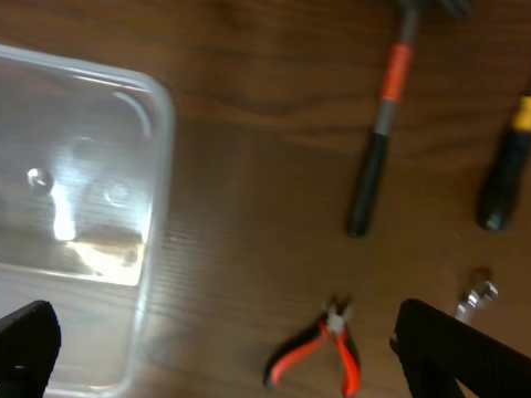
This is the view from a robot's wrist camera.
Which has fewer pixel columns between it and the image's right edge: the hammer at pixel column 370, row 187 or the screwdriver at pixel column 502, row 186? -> the screwdriver
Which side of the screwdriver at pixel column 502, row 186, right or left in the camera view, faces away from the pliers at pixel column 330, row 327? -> right
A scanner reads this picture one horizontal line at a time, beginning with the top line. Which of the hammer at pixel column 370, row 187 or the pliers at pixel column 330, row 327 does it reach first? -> the hammer
